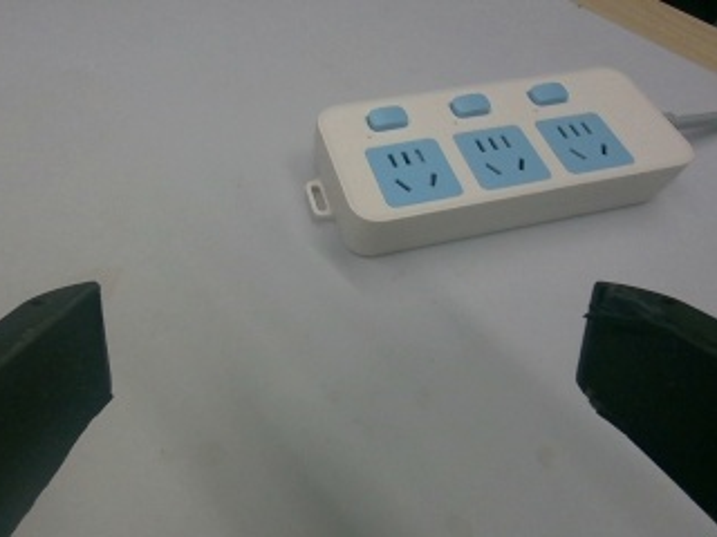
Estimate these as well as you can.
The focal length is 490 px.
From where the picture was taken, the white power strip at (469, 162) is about 212 millimetres away.
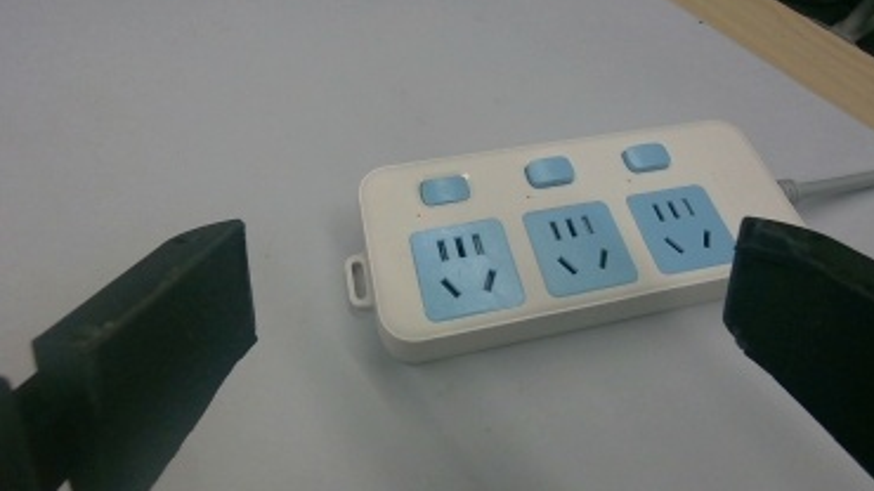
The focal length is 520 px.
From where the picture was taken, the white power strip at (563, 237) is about 185 millimetres away.
